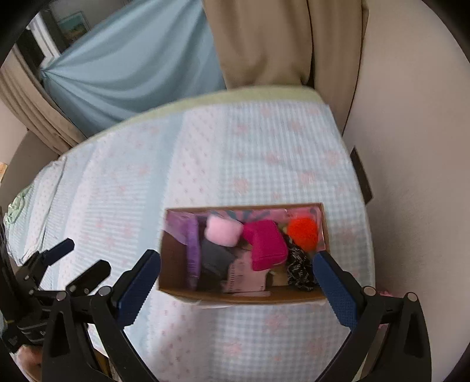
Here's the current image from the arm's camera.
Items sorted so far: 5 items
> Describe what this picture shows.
A robot's two black gripper fingers are above a bed with a patterned cover, where an open cardboard box holds several colourful soft items.
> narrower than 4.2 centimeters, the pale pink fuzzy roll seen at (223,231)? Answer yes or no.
no
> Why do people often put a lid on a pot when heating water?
A lid keeps the heat in, so the water boils faster.
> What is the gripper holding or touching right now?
Nothing
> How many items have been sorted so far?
5 items
